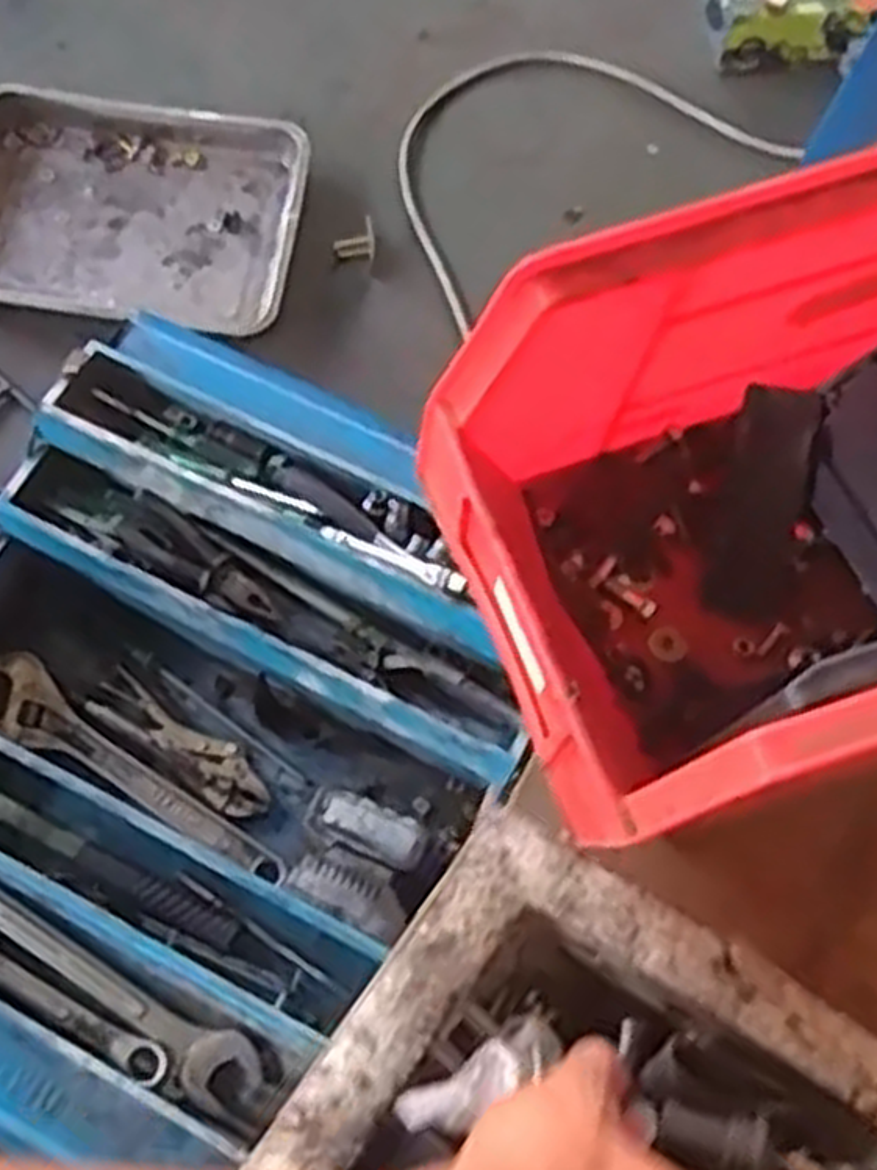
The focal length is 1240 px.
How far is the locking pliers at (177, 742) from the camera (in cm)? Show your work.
Opposite edges: (97, 687), (271, 806)
Physical span across the view ≈ 20.3 cm
Apparent span = √((271 − 97)² + (806 − 687)²) = 211 px
Distance from the camera = focal length × physical span ÷ apparent span = 1240 × 20.3 ÷ 211 = 119.3 cm
